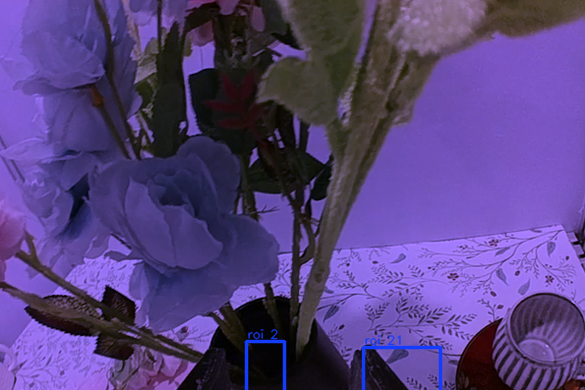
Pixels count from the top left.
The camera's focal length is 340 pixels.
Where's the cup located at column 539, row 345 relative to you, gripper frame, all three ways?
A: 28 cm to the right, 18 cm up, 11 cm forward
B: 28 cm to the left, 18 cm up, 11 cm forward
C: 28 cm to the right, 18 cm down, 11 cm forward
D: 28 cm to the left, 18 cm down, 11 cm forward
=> C
